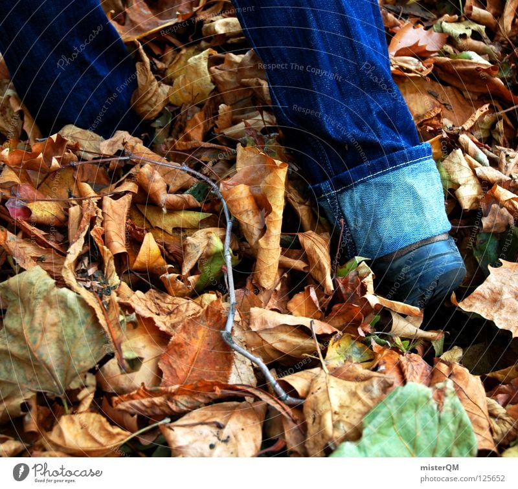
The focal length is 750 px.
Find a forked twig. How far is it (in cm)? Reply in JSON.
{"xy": [229, 282], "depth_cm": 91.7}
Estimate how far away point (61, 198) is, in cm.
99.6
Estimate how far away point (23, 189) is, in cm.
97.9
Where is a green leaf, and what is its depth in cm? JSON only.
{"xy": [415, 426], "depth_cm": 80.5}
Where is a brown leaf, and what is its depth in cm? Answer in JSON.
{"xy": [191, 398], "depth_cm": 82.2}
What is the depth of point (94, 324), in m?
0.839
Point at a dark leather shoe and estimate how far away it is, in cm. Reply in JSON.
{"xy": [421, 271], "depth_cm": 98.8}
